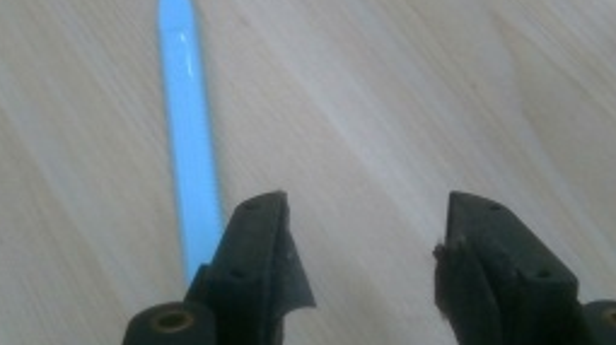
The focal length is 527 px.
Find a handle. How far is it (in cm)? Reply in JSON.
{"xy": [187, 114], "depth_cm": 15.8}
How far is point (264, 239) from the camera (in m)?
0.081
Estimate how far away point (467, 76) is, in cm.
17.3
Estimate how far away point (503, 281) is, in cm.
7.5
